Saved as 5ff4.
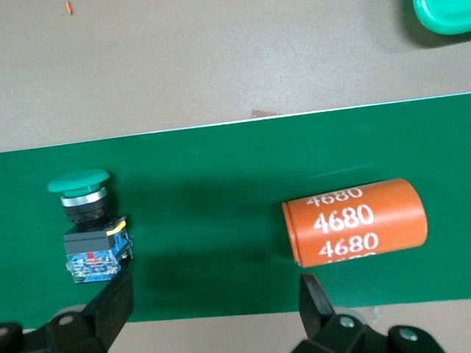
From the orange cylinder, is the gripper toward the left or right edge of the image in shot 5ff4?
left
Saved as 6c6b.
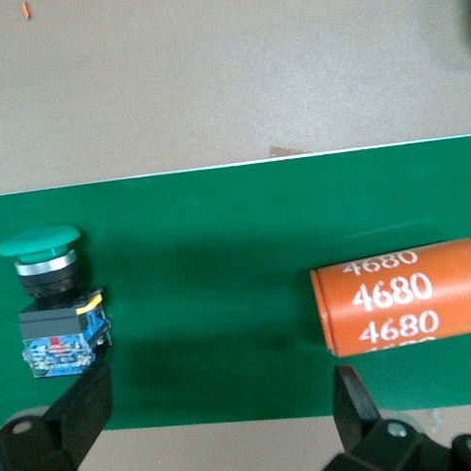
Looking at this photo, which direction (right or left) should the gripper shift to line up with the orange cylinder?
right
